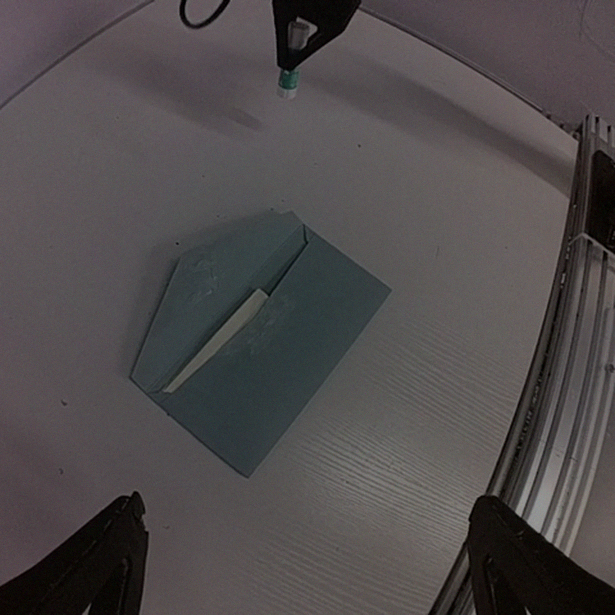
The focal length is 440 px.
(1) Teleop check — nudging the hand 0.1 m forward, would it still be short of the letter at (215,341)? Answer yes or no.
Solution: yes
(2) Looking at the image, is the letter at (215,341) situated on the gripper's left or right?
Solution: left
